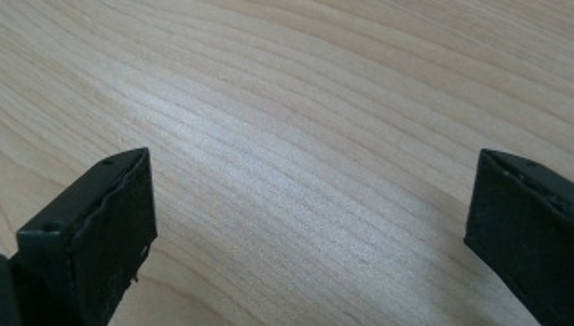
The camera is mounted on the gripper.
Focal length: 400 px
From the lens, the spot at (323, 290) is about 11 centimetres away.
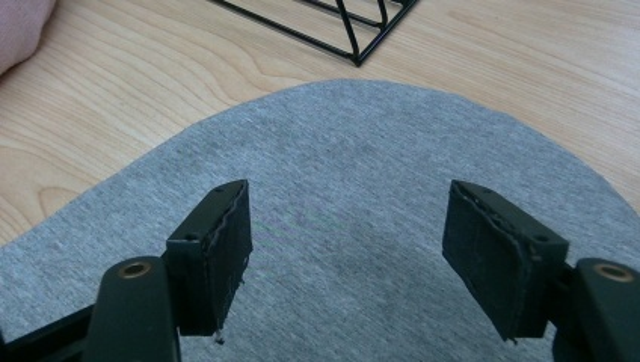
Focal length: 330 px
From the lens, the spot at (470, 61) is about 19 centimetres away.
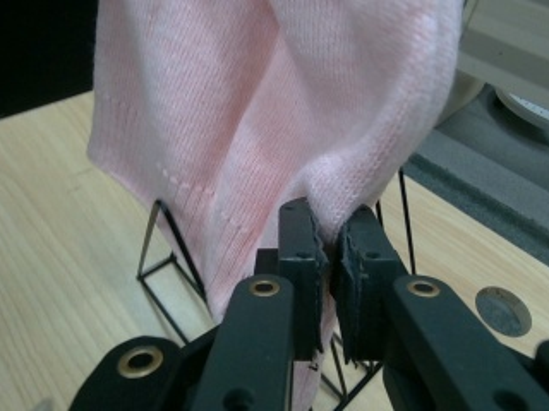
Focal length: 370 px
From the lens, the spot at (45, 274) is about 33 centimetres away.
